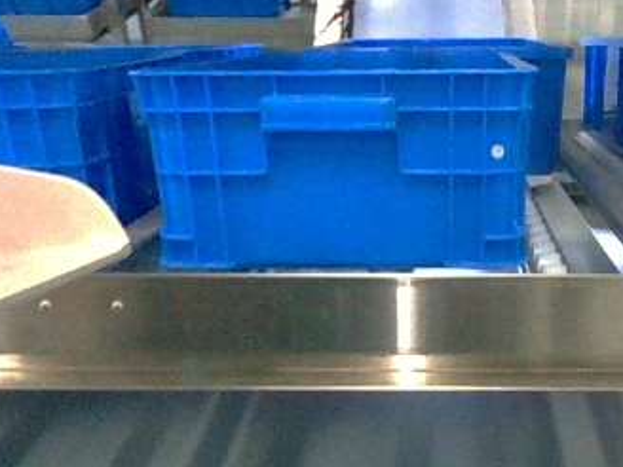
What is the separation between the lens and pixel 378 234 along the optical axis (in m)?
0.635

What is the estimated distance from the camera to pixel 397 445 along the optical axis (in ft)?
3.154

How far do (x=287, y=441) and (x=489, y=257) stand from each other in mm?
484

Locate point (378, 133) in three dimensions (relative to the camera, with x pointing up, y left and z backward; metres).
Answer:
(0.077, -0.054, -0.610)

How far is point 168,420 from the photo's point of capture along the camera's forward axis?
1.064 meters

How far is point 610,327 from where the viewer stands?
0.568 m

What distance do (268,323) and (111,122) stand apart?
27.9 centimetres

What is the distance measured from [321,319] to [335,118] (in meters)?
0.154

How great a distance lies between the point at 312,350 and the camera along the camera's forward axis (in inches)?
24.01

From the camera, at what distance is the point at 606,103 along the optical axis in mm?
1257

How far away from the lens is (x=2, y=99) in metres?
0.701

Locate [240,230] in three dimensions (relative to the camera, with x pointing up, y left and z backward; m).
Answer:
(0.001, 0.057, -0.654)

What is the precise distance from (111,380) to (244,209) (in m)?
0.174

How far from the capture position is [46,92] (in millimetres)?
701

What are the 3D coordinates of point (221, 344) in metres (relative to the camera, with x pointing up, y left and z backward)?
(-0.090, 0.071, -0.625)

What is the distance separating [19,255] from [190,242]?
33.0 centimetres

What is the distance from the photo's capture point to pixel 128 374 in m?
0.646
